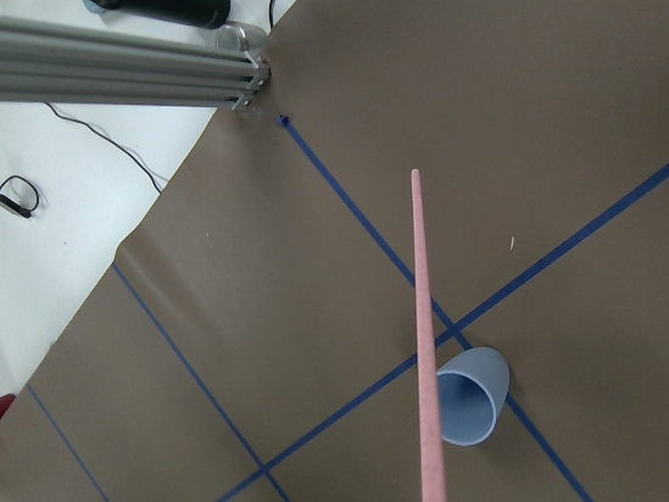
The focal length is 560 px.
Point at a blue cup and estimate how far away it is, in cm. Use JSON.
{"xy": [475, 378], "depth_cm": 52.5}
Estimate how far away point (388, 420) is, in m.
0.714
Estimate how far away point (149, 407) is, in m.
0.922
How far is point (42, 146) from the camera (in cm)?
104.1
